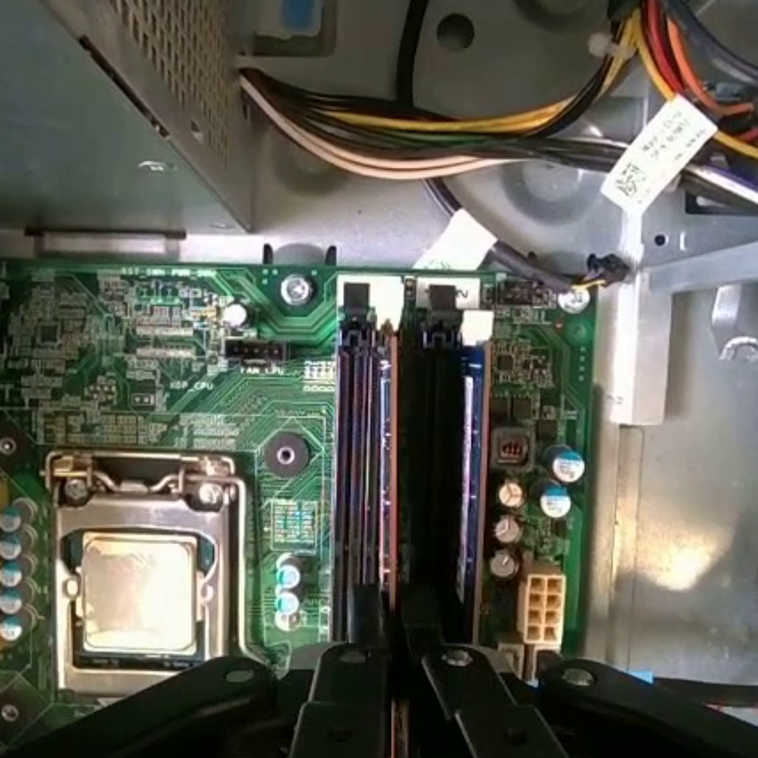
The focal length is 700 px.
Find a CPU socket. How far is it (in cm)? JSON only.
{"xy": [147, 521], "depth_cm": 18.4}
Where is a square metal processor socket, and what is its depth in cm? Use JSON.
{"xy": [135, 574], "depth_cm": 18.5}
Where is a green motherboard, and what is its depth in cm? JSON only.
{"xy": [57, 475], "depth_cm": 18.5}
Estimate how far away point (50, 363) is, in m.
0.185
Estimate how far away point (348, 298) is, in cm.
17.2
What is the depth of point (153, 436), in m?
0.186
